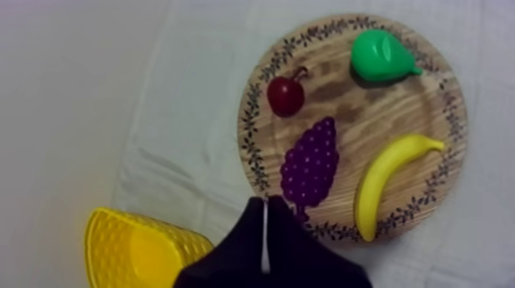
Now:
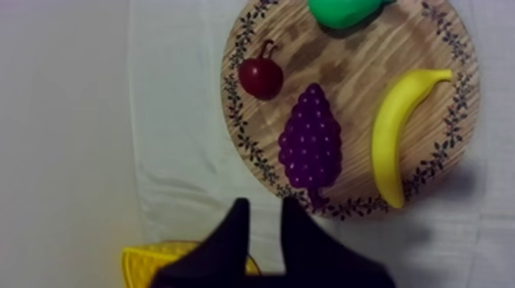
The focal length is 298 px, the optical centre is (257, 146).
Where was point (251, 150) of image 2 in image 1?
[252, 155]
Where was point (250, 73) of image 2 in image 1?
[279, 89]
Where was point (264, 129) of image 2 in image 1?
[270, 140]
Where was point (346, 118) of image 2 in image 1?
[346, 154]
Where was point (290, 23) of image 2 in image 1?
[325, 60]
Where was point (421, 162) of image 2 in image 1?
[397, 209]
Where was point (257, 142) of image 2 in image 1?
[260, 150]
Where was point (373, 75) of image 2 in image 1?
[380, 127]
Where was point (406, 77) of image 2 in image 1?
[408, 137]
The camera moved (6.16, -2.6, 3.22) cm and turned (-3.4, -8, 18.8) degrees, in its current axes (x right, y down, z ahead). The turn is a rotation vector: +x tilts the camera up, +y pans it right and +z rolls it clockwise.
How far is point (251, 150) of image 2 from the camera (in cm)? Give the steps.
In image 1: (252, 155)
Lens distortion: small
Without the rotation = (252, 155) rotated by (3.4, 8, -18.8) degrees = (293, 132)
Parallax in x = 293 − 251 = 42 px
Pixels from centre = 293 − 257 = 36 px
Depth = (focal length × move right − pixels from centre × move ahead) / parallax = (298 × 6.16 − 36 × 3.22) / 42 = (1835.68 − 115.92) / 42 = 1719.76 / 42 = 40.9 cm
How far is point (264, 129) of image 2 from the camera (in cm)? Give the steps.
In image 1: (270, 140)
Lens distortion: small
Without the rotation = (270, 140) rotated by (3.4, 8, -18.8) degrees = (306, 112)
Parallax in x = 306 − 264 = 42 px
Pixels from centre = 306 − 257 = 49 px
Depth = (focal length × move right − pixels from centre × move ahead) / parallax = (298 × 6.16 − 49 × 3.22) / 42 = (1835.68 − 157.78) / 42 = 1677.9 / 42 = 40.0 cm
